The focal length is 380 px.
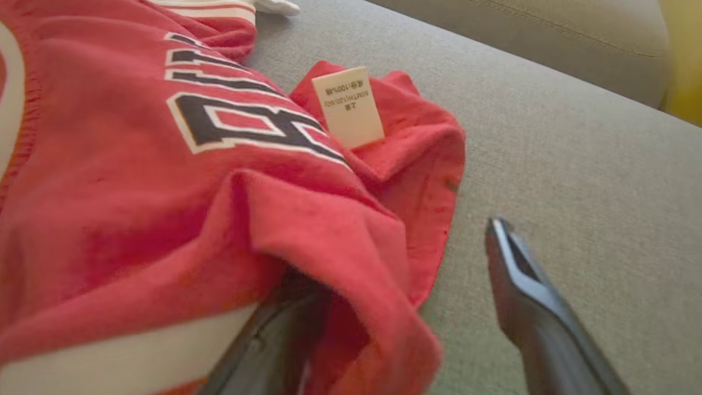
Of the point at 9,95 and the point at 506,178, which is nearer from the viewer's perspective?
the point at 9,95

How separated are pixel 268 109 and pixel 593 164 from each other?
0.209 meters

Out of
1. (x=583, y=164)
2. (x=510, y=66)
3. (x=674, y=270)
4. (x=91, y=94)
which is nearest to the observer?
(x=91, y=94)

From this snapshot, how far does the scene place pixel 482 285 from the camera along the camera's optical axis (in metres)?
0.175

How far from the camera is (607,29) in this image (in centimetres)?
44.0

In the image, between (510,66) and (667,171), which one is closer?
(667,171)

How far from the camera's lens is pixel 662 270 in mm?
193

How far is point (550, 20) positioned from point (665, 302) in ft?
1.261

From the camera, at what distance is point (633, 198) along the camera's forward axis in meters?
0.223

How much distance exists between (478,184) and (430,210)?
38 mm

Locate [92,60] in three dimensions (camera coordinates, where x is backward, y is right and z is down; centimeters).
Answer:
(-16.5, -10.5, -5.6)

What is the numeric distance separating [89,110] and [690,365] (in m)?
0.278

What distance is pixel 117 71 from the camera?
16.0 centimetres

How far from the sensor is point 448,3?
1.492ft

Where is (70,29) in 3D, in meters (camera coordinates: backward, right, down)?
(-0.184, -0.128, -0.077)

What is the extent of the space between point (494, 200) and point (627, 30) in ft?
1.417

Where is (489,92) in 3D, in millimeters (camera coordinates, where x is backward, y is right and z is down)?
(-269, 102, -77)

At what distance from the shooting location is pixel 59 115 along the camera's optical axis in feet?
0.505

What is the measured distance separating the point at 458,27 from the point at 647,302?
0.388 m

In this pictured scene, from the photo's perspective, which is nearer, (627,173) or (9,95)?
(9,95)

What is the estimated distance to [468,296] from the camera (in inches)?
6.76

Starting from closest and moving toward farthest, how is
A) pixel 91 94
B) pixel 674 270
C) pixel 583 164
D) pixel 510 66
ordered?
pixel 91 94
pixel 674 270
pixel 583 164
pixel 510 66

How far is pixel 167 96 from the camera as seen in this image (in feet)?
0.486
